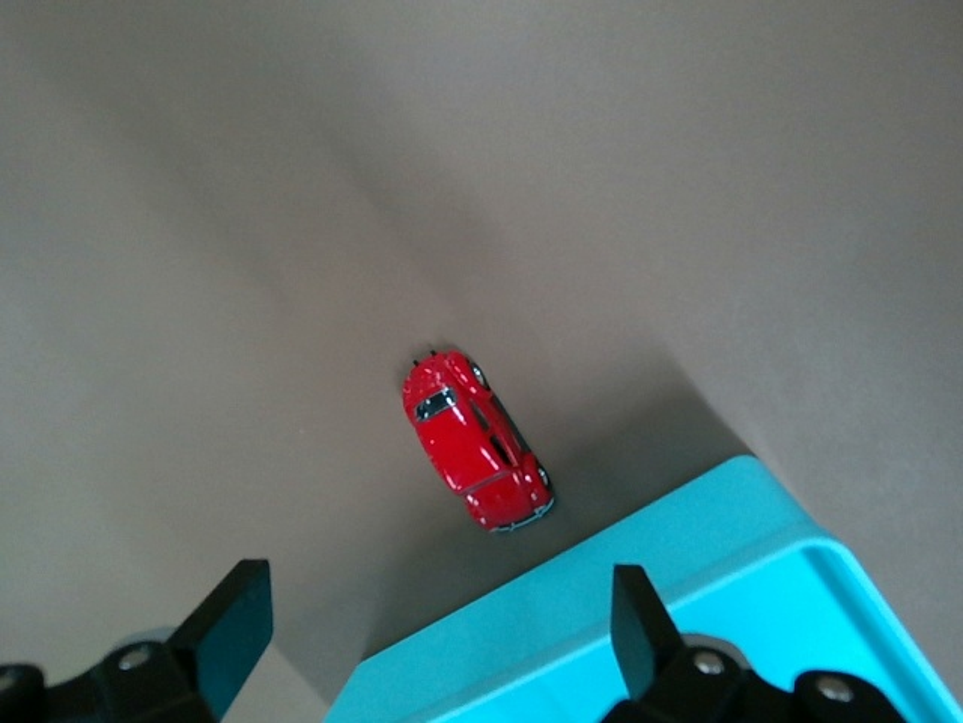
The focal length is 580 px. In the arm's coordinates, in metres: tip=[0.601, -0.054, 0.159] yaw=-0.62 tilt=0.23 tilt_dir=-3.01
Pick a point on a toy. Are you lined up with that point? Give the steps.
Toy: pixel (473, 443)
Where the gripper would land: (509, 398)
Error right in the picture ≈ -0.017 m
Error up in the picture ≈ -0.021 m
Picture right, in the arm's axes = (cos(yaw), sin(yaw)) = (cos(-0.62), sin(-0.62)) = (0.814, -0.581)
Picture up, in the arm's axes = (-sin(yaw), cos(yaw)) = (0.581, 0.814)
Move = error right · picture right + error up · picture up = -0.017 · (0.814, -0.581) + (-0.021) · (0.581, 0.814) = (-0.026, -0.007) m
Target = tip + move = (0.601, -0.054) + (-0.026, -0.007) = (0.575, -0.061) m
Distance to move = √((-0.026)² + (-0.007)²) = 0.027 m
Lined up (within 0.02 m)? 0.027 ≥ 0.02, so no
